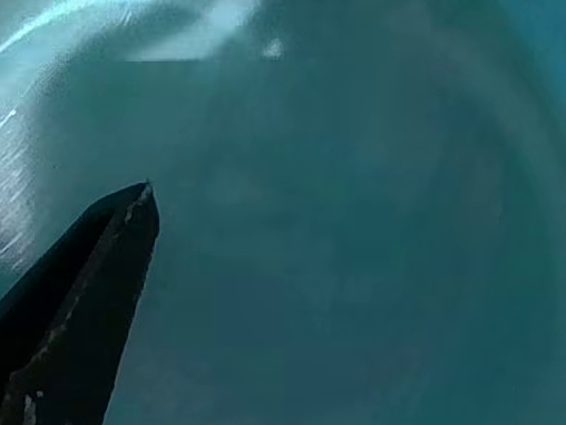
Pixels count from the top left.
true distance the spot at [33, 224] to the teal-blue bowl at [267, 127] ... 1.9 in
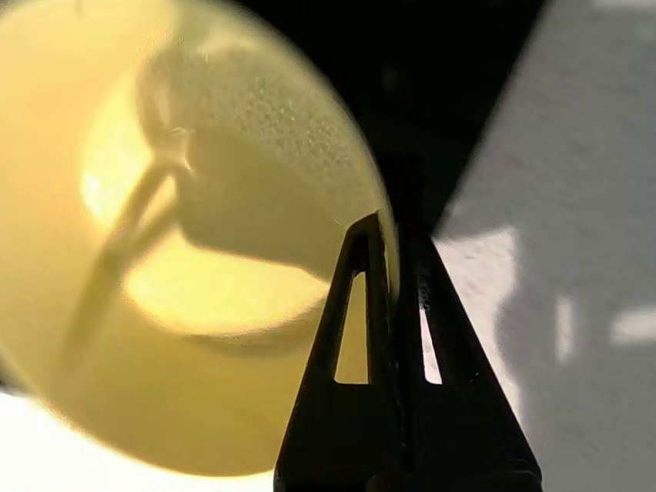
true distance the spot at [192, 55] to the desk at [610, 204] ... 5.9 in
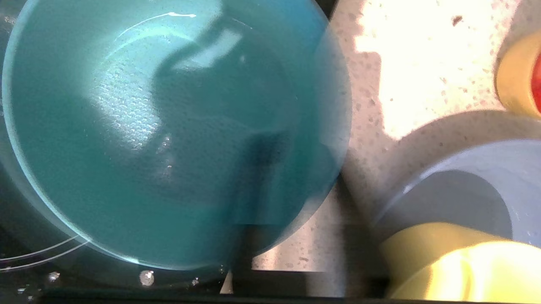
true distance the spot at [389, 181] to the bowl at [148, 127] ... 5.6 in
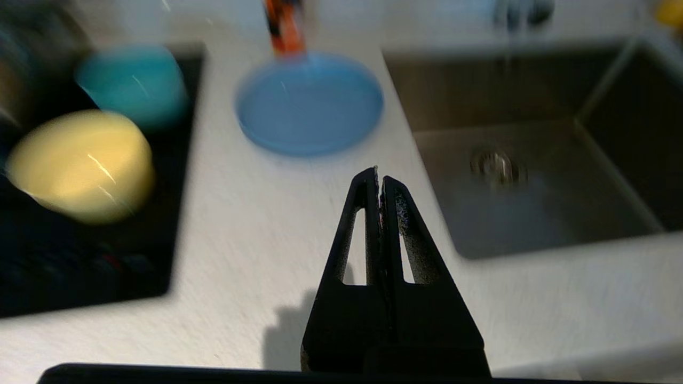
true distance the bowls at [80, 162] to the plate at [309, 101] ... 11.6 in
